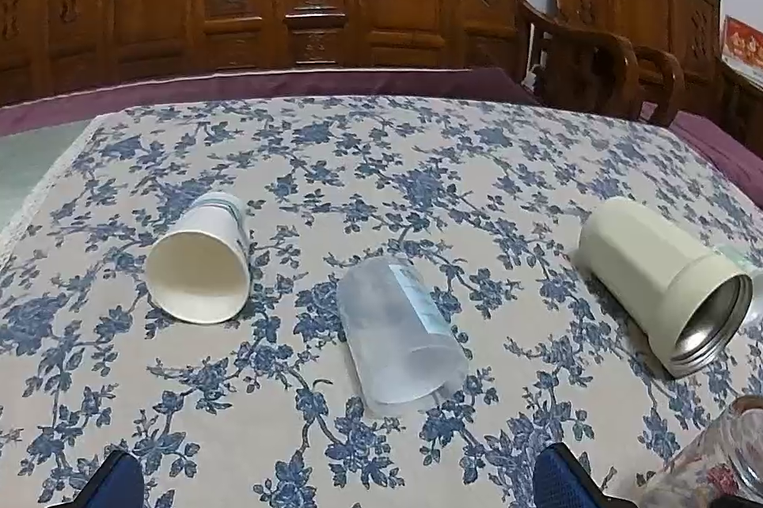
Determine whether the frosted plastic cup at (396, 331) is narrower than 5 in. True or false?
true
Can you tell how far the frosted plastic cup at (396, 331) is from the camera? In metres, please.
approx. 0.248 m
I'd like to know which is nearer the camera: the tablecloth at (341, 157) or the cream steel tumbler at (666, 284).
the cream steel tumbler
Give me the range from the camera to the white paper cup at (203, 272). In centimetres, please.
approx. 30.1 cm
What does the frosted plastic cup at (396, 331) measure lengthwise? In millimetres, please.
approx. 94 mm
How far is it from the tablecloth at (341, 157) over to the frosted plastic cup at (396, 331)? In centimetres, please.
approx. 31.8 cm
